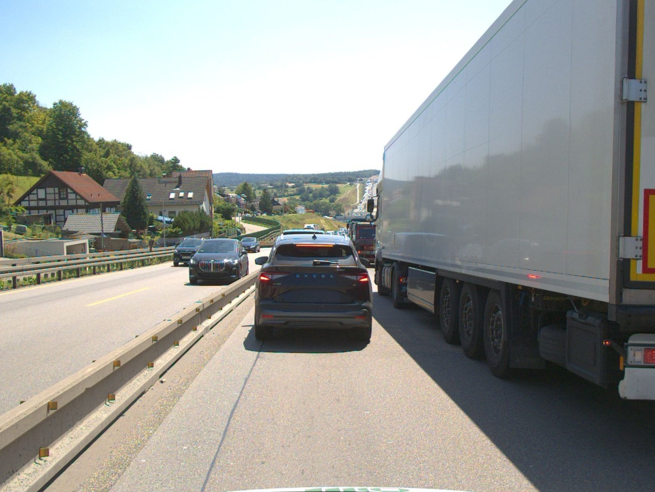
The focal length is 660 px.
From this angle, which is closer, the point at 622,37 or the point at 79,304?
the point at 622,37

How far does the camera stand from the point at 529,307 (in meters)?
6.75

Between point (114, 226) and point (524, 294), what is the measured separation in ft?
256

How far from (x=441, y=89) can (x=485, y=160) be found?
120 inches

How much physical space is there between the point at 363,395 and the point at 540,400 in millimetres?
1742

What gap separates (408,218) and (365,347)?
498 centimetres

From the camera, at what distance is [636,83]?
4.45 m

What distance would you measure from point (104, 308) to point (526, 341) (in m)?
11.2

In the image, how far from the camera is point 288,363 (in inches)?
333

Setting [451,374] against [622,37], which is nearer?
[622,37]

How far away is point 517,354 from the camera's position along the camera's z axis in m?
7.19

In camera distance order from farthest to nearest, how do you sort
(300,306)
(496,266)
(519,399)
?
(300,306) → (496,266) → (519,399)

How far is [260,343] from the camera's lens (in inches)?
389

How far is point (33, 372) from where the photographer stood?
7891 mm

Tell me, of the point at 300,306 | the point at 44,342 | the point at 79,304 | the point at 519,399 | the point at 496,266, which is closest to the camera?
the point at 519,399

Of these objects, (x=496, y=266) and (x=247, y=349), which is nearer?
(x=496, y=266)

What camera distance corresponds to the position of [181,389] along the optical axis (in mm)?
6995

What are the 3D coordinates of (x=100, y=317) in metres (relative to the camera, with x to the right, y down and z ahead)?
(-4.65, 1.40, 13.53)

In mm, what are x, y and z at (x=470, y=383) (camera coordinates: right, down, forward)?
(1574, 1431, 7279)

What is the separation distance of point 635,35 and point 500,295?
4.23m

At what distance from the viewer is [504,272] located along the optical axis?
24.0ft

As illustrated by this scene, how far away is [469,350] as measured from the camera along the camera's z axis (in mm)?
9569

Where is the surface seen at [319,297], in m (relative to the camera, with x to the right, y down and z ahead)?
(-0.12, 0.70, 9.38)
